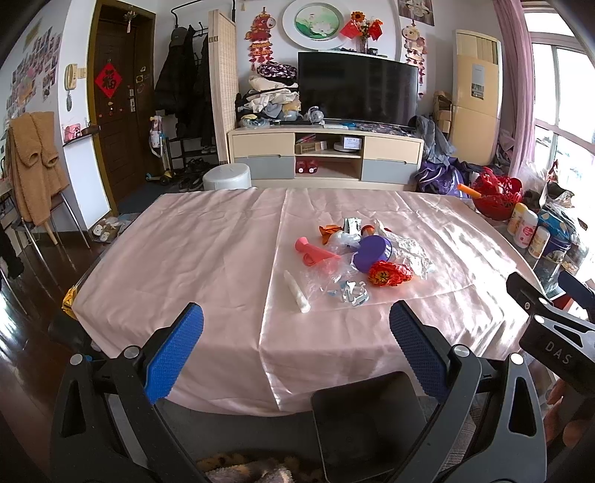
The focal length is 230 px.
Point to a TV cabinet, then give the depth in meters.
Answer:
[324, 156], 1.637 meters

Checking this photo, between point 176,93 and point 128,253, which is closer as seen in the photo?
point 128,253

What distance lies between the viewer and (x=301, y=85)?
1.60 metres

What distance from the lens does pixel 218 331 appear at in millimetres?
279

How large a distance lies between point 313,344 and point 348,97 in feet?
6.47

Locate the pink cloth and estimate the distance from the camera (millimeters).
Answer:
(208, 238), 467 millimeters

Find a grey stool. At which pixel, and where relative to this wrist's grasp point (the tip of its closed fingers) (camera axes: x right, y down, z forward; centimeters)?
(227, 177), offset (-42.4, -40.3, 116.2)

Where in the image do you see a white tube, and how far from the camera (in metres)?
(298, 292), 0.338 metres

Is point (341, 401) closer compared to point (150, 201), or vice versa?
point (341, 401)

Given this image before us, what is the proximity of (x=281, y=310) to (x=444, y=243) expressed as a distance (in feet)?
1.28

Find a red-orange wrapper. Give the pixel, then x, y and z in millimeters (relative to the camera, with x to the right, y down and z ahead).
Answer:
(389,274), at (137, 53, 325)

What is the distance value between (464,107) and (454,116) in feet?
0.48

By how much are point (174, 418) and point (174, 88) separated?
88.15 inches

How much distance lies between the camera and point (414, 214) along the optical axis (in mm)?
559

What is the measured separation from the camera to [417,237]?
0.47m

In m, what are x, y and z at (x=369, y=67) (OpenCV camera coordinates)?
(0.617, -1.483, 1.501)

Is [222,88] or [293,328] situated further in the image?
[222,88]

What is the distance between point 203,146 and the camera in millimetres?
1784

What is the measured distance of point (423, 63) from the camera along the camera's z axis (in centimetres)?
146.4

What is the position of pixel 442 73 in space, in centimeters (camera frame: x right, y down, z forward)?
(140.4, -161.7, 145.5)

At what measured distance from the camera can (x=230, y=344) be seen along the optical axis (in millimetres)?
265

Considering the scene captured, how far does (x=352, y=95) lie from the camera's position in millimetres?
1642

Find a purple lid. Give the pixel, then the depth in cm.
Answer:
(372,252), 38.0 cm
